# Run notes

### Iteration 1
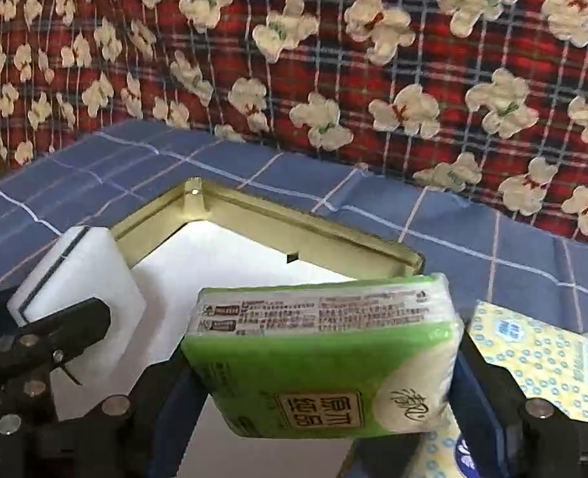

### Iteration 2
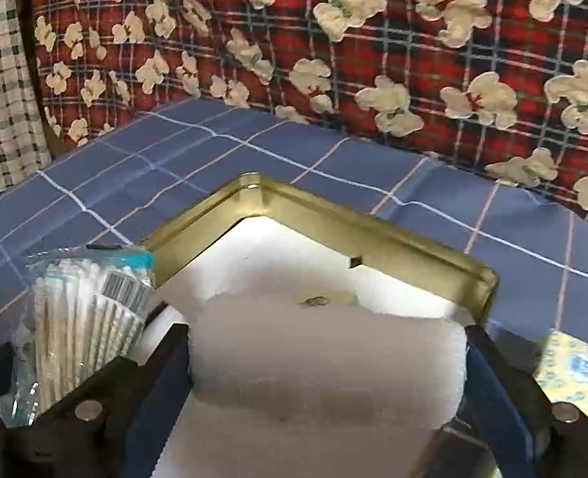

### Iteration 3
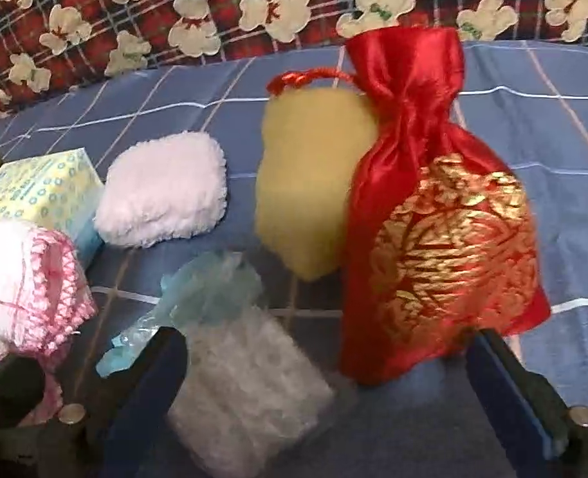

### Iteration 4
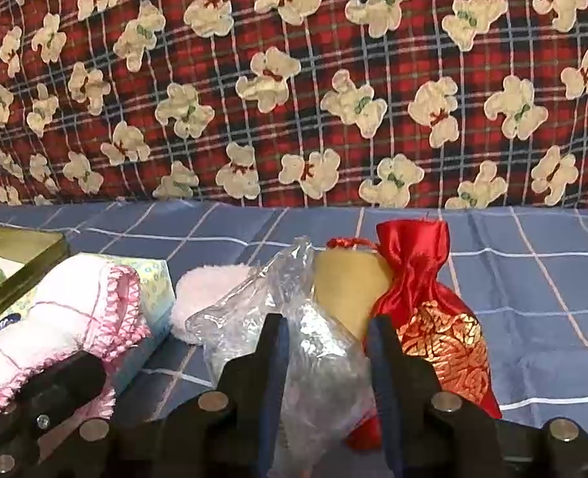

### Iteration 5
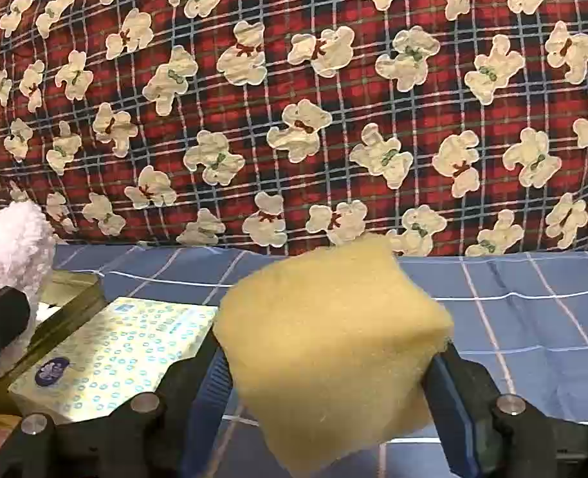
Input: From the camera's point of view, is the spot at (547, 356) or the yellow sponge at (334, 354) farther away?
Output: the spot at (547, 356)
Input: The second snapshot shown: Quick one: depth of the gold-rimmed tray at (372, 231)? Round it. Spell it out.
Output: twenty-six centimetres
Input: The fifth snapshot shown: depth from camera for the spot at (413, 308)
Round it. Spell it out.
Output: nine centimetres
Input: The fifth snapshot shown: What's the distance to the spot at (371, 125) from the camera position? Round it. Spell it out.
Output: forty-three centimetres
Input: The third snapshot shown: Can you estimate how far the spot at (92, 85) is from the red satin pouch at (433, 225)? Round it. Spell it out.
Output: forty-six centimetres
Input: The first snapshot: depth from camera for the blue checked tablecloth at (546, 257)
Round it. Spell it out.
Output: thirty-four centimetres
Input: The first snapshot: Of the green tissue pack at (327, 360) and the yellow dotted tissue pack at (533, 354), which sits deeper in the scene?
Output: the yellow dotted tissue pack
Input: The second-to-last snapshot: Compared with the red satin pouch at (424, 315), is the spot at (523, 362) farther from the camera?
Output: yes
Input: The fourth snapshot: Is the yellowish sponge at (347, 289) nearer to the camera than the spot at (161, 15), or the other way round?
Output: the yellowish sponge at (347, 289)
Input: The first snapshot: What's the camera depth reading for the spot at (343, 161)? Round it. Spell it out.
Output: forty-six centimetres
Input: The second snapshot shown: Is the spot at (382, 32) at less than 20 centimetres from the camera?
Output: no
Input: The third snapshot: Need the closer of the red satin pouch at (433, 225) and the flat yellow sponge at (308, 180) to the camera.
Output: the red satin pouch
